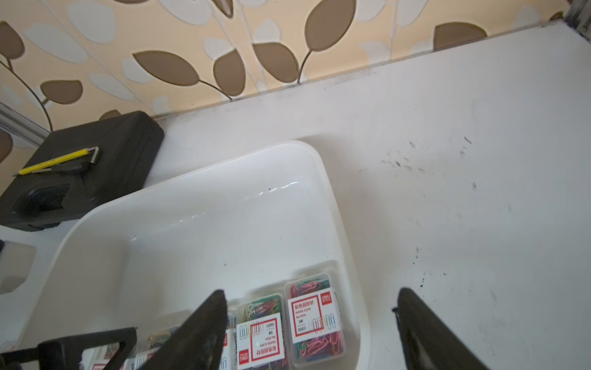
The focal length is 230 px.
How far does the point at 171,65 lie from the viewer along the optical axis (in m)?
0.468

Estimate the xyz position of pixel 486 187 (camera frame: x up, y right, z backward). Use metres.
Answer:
(-0.003, 0.233, -0.264)

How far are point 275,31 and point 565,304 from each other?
50.7 centimetres

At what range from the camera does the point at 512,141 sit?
282mm

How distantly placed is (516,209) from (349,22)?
0.367m

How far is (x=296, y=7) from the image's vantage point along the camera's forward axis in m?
0.379

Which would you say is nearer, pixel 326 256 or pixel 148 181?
pixel 326 256

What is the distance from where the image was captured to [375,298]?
0.803 ft

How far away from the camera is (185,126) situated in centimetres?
50.5

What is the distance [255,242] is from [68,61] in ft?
1.689

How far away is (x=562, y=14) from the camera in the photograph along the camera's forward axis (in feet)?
1.202

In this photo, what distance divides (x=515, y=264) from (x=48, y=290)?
0.516m

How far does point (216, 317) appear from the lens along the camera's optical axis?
9.2 centimetres

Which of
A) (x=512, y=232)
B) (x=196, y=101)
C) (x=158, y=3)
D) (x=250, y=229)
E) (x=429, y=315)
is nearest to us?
(x=429, y=315)

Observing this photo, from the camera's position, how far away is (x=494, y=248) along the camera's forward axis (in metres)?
0.233

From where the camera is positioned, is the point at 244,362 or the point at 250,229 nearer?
the point at 244,362

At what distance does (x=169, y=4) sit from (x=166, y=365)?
1.593 ft

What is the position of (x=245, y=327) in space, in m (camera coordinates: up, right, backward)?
(-0.141, -0.052, -0.255)

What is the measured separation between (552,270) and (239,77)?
543mm

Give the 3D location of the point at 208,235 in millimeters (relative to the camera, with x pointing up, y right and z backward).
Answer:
(-67, -125, -345)

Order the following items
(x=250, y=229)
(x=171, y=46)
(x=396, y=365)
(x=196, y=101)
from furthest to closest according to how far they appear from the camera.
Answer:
(x=196, y=101)
(x=171, y=46)
(x=250, y=229)
(x=396, y=365)

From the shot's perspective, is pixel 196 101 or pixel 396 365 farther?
pixel 196 101

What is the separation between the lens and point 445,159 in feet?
0.973
